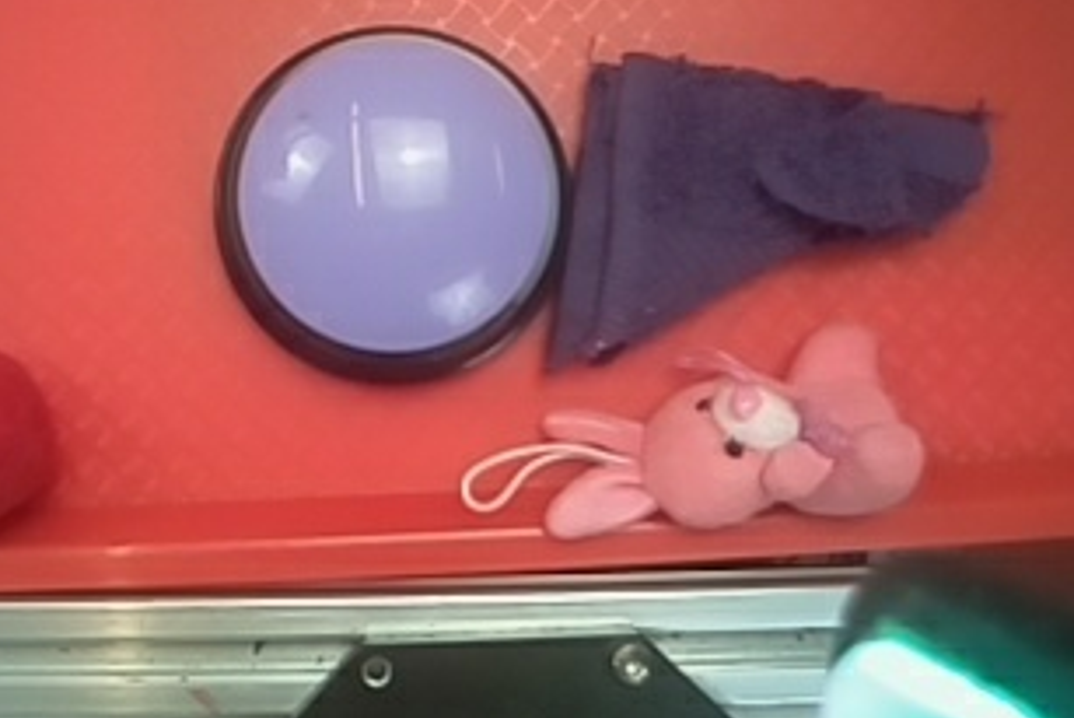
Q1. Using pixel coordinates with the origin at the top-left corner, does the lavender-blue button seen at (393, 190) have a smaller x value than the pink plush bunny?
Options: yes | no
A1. yes

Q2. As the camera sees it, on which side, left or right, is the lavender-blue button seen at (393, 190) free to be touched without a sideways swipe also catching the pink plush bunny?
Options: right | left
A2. left

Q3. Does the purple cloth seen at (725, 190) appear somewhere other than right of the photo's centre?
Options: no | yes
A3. no

